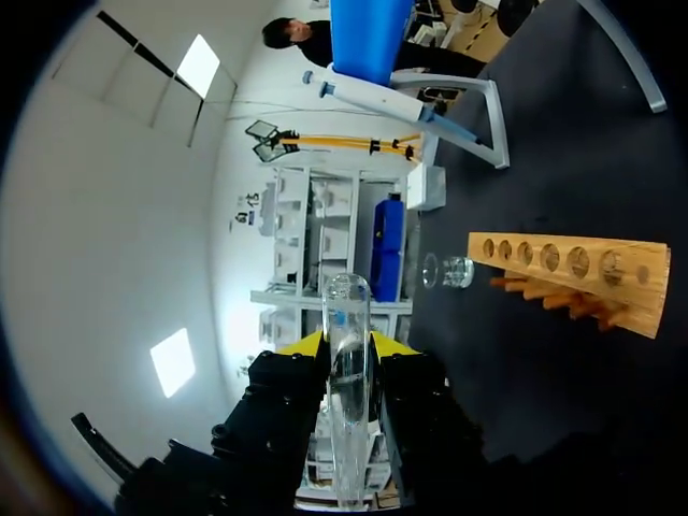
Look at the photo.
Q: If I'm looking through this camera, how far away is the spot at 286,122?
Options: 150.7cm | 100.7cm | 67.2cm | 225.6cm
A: 225.6cm
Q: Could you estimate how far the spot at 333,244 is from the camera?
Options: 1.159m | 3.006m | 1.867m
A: 1.867m
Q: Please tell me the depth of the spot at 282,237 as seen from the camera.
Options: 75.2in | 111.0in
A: 75.2in
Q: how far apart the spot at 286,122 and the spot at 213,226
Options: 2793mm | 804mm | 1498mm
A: 1498mm
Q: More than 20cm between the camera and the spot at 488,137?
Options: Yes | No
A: Yes
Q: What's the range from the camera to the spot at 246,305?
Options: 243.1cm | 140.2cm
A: 243.1cm
